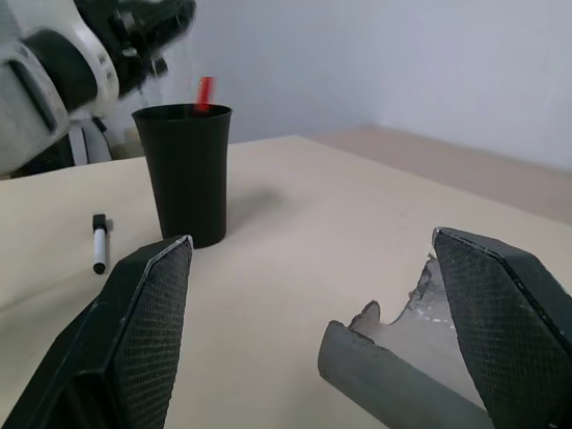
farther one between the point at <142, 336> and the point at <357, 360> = point at <357, 360>
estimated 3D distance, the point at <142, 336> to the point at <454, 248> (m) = 0.068
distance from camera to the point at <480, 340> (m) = 0.081
